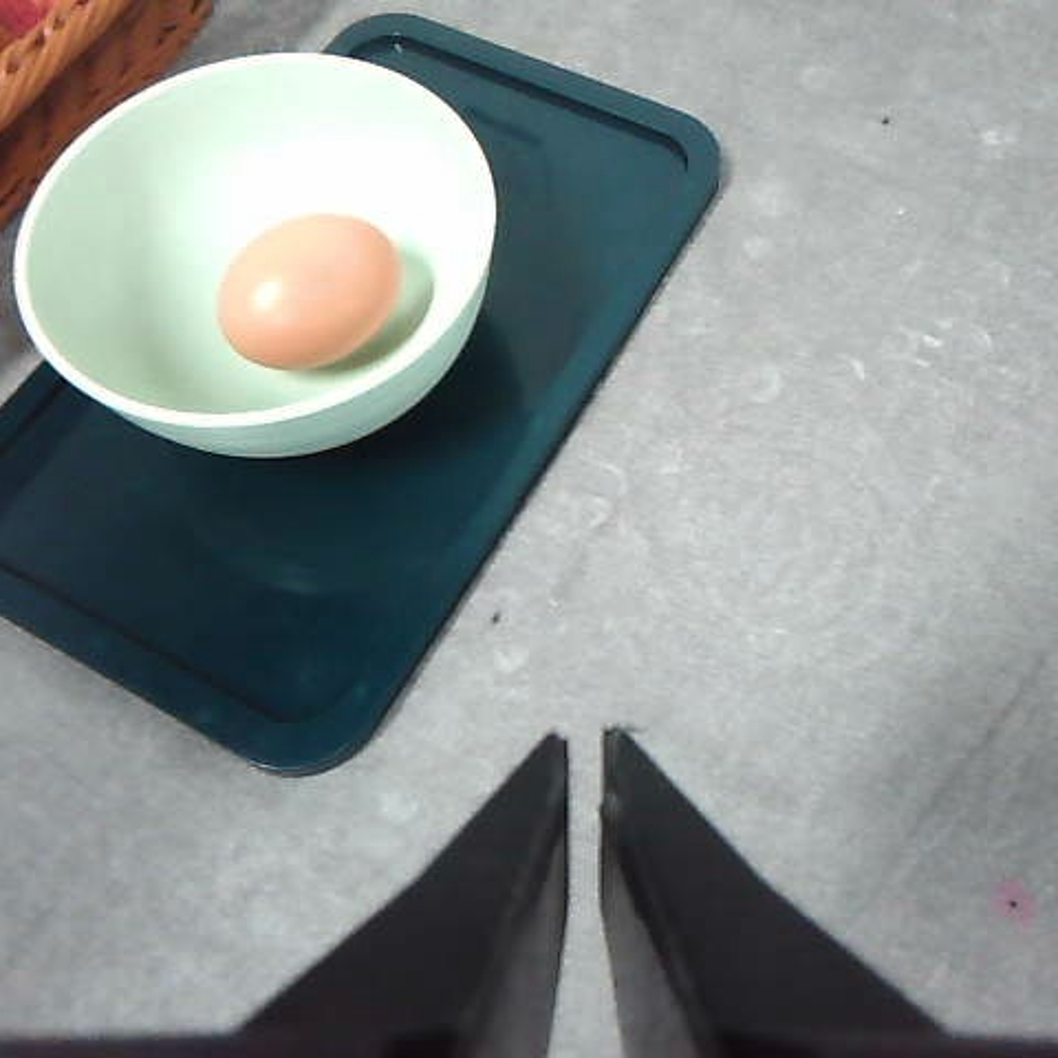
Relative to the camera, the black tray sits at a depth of 0.331 m.
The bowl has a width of 0.128 m.
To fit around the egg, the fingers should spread 0.053 m.
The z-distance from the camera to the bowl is 0.312 m.
